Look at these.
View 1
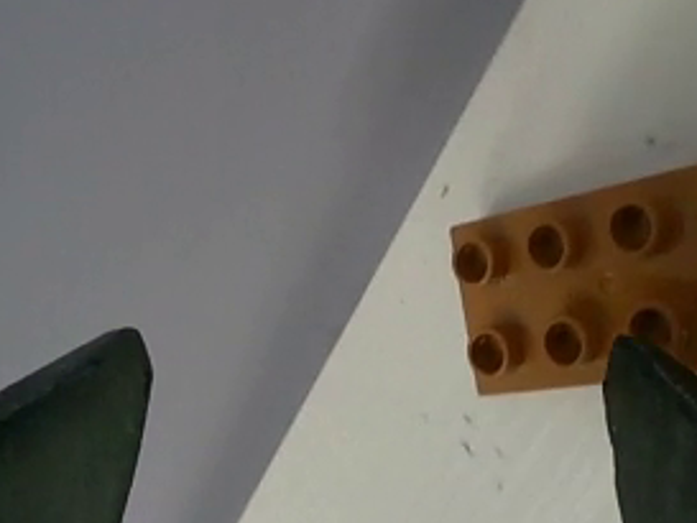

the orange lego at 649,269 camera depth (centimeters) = 15.3
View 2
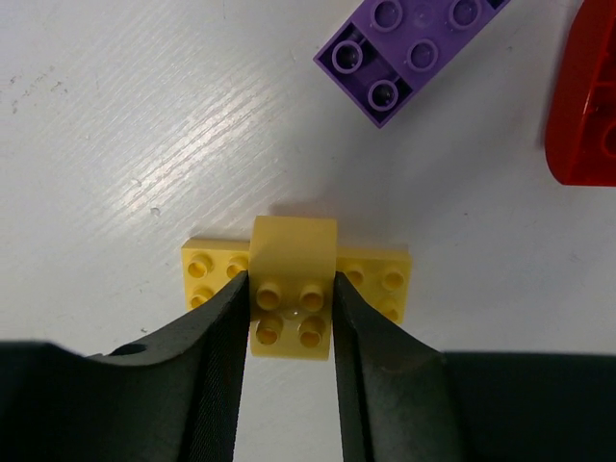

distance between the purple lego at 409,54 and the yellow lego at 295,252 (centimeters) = 7.2
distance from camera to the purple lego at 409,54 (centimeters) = 11.2
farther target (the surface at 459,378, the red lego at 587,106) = red lego at 587,106
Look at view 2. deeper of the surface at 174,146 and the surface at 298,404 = surface at 298,404
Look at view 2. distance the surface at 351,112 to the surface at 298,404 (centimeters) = 14.6
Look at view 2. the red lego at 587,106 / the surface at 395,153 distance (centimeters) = 6.0
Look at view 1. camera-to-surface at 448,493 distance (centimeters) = 19.3
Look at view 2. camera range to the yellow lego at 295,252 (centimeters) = 13.1
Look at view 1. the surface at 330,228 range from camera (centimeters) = 20.7
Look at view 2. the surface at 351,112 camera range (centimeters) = 13.8
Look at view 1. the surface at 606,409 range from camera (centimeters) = 15.2
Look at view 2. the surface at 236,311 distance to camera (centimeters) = 10.9
